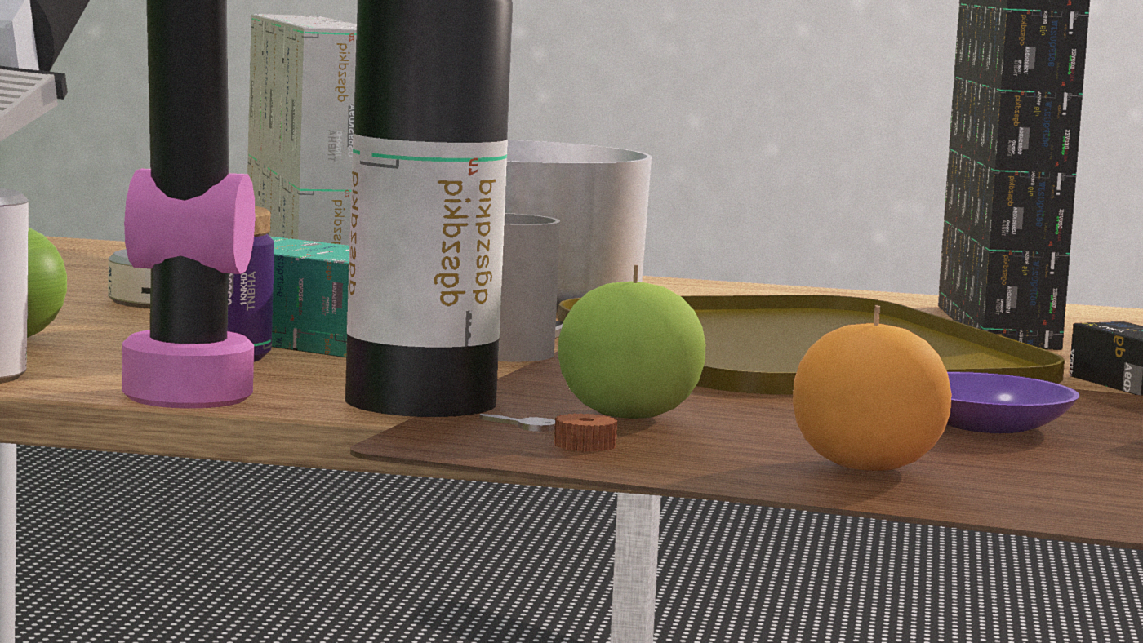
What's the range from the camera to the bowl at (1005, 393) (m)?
Roughly 1.39 m.

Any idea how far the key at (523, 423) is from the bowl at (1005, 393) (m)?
I get 0.31 m.

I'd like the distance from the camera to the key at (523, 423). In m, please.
Around 1.28 m.

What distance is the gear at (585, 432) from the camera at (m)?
That's 1.23 m.

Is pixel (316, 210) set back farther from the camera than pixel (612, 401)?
yep

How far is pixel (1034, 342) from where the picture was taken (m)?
Pixel (1034, 342) sits about 1.67 m away.

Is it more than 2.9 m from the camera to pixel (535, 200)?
nope

